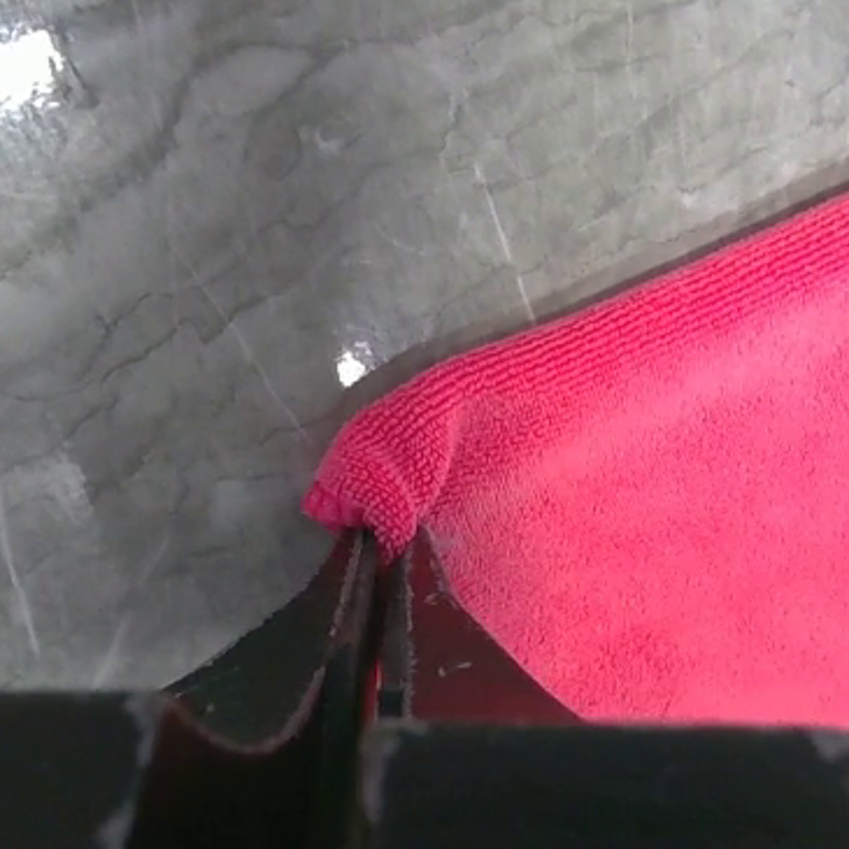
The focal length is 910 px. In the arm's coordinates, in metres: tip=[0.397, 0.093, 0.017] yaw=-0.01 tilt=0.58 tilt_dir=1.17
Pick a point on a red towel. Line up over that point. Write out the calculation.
Red towel: pixel (840, 475)
Going straight down, the gripper lands at: (383, 525)
Error right in the picture ≈ 0.084 m
Error up in the picture ≈ 0.004 m
Picture right, in the arm's axes = (cos(yaw), sin(yaw)) = (cos(-0.01), sin(-0.01)) = (1.000, -0.010)
Picture up, in the arm's axes = (-sin(yaw), cos(yaw)) = (0.010, 1.000)
Move = error right * picture right + error up * picture up = 0.084 * (1.000, -0.010) + 0.004 * (0.010, 1.000) = (0.084, 0.003) m
Target = tip + move = (0.397, 0.093) + (0.084, 0.003) = (0.481, 0.096) m
Length of the move = sqrt(0.084^2 + 0.003^2) = 0.084 m
Lined up to begin with (within 0.02 m)? 0.084 >= 0.02, so no
